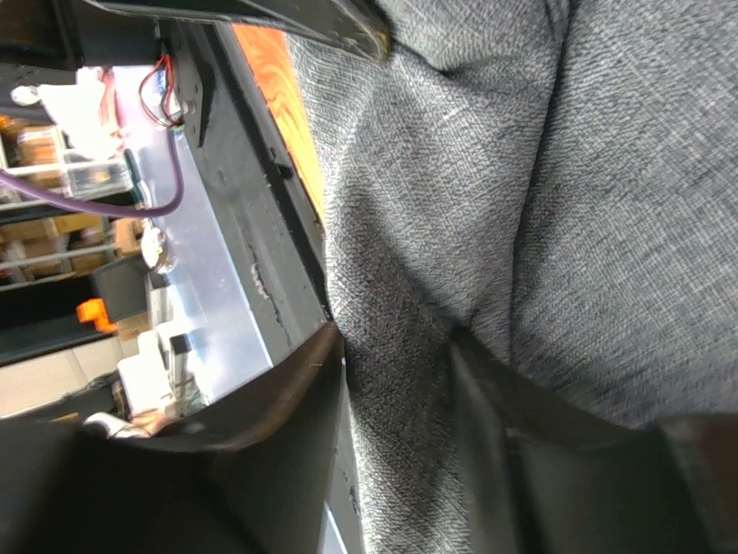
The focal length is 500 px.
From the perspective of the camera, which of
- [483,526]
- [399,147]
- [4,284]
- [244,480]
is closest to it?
[244,480]

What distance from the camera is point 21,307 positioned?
13.244 ft

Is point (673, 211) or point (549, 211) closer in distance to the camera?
point (673, 211)

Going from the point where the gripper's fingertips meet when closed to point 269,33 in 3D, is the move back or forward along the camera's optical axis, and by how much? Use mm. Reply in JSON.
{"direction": "forward", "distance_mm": 97}

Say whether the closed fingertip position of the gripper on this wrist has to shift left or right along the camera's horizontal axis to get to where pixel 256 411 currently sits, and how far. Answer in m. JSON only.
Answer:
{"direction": "left", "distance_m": 0.028}

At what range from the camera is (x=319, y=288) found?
27.4 centimetres

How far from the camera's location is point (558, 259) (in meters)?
0.124

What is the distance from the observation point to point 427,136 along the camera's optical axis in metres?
0.115

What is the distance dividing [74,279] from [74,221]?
498mm

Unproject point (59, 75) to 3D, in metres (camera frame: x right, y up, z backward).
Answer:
(-0.210, 0.137, -0.348)

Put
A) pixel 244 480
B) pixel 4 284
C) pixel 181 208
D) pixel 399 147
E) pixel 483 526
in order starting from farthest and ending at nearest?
pixel 4 284 > pixel 181 208 > pixel 399 147 > pixel 483 526 > pixel 244 480

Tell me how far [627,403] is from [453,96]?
0.083 metres

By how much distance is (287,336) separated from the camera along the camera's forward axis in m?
0.324

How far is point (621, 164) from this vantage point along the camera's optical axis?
0.103m

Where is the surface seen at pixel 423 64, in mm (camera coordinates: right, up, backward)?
(13, 49, -112)

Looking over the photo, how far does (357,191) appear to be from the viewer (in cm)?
12.5

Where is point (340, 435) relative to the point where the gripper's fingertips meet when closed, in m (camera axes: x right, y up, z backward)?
(-0.025, -0.076, -0.141)

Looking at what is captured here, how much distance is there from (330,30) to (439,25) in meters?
0.027

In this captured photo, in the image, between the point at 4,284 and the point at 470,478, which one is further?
the point at 4,284

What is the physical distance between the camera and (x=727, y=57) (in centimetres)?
8.1

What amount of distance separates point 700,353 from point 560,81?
0.218 feet

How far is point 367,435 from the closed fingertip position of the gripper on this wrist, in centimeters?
3.2

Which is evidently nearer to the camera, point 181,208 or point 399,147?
point 399,147

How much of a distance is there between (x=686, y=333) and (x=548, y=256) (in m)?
0.038

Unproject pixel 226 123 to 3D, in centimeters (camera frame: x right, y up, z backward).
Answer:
(-9.4, 10.2, -33.5)

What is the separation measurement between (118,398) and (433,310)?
1.032 m

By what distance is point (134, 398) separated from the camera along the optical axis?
975mm
